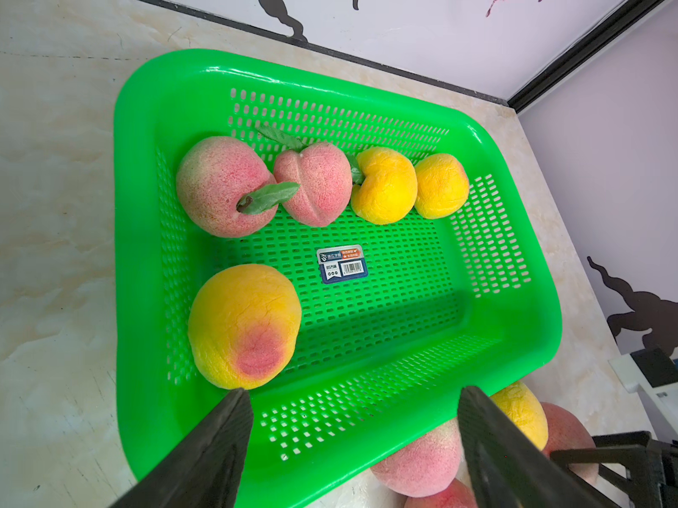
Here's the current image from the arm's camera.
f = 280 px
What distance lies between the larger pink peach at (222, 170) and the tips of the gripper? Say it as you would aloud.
Six inches

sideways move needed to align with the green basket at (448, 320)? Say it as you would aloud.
Five inches right

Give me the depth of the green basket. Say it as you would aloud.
Fourteen inches

